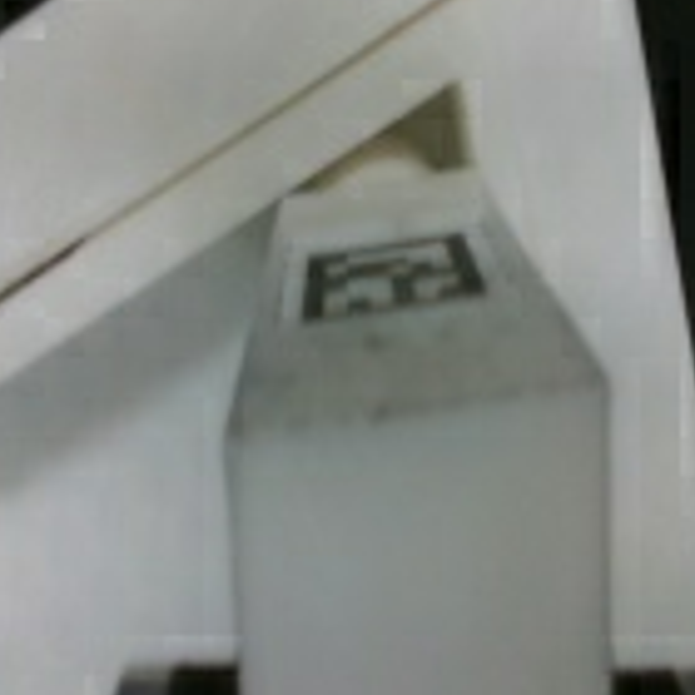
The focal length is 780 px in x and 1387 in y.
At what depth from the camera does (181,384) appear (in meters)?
0.161

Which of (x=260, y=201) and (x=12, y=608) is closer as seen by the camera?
(x=260, y=201)

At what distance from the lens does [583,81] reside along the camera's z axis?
0.124 m

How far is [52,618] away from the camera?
0.169m

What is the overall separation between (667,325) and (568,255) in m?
0.018

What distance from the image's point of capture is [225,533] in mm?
166

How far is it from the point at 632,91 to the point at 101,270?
0.289ft

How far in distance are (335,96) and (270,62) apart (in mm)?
11

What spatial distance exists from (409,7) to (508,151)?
0.068 feet

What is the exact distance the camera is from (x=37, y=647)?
6.70 inches

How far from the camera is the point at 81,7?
124 millimetres

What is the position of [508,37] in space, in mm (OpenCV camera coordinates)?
(26, -28, 123)

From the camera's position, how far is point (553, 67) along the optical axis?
124 mm

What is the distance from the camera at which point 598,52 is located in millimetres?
123

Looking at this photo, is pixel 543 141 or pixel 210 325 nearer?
pixel 543 141

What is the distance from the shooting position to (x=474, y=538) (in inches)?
2.28

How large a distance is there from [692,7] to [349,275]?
0.100 meters

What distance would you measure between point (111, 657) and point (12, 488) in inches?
1.12

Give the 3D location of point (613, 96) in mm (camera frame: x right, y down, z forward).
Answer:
(43, -23, 124)

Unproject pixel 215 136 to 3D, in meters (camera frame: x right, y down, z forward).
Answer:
(-0.021, -0.019, 0.127)

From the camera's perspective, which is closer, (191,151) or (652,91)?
(191,151)
